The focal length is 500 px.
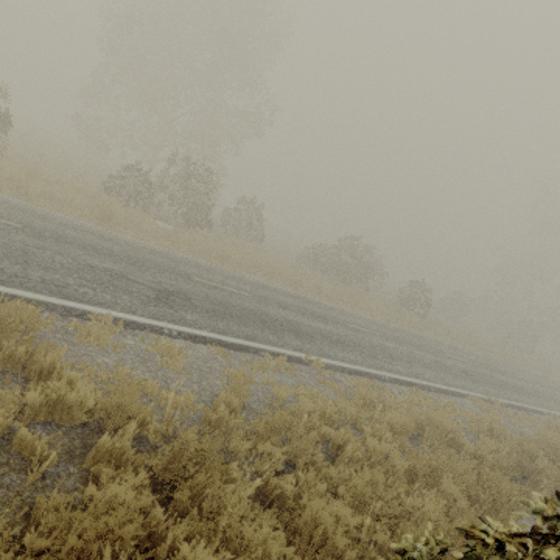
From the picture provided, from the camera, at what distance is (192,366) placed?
7.61 metres

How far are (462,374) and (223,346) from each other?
10.9 meters

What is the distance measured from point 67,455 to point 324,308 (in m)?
13.5

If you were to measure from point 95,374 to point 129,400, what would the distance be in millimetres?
1389

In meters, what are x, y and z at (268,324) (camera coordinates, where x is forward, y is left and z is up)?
(11.46, 0.26, -1.01)

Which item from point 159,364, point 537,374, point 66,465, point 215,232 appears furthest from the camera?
point 537,374

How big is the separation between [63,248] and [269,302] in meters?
5.81

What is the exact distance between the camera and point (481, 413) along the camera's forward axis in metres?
13.0

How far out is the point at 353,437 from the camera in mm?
7119

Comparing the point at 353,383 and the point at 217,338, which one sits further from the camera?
the point at 353,383

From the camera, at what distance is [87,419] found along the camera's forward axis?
4874 millimetres

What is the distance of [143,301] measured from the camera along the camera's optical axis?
9049 mm

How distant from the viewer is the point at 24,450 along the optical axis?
418 cm

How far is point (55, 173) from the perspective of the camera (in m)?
21.1

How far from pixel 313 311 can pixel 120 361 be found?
31.2ft

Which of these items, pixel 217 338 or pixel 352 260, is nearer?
pixel 217 338

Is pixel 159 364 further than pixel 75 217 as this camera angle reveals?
No

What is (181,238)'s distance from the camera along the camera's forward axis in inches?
773

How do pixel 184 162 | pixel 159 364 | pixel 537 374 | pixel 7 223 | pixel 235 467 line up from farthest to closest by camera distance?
pixel 537 374, pixel 184 162, pixel 7 223, pixel 159 364, pixel 235 467
